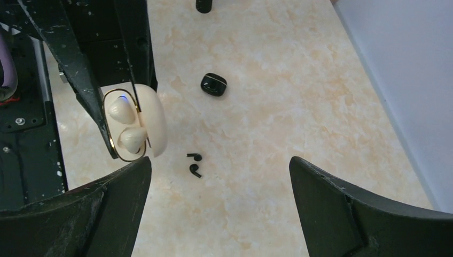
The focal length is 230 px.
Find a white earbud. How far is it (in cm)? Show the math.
Position in the image: (120, 111)
Endpoints: (113, 102), (133, 121)
Span in the image = √((133 - 113)² + (121 - 102)²) = 28 px
True span ≈ 1.8 cm
Distance from the camera = focal length × true span / span in the image = 230 × 1.8 / 28 = 14.8 cm
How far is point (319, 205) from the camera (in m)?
0.10
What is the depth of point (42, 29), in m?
0.14
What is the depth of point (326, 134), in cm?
51.7
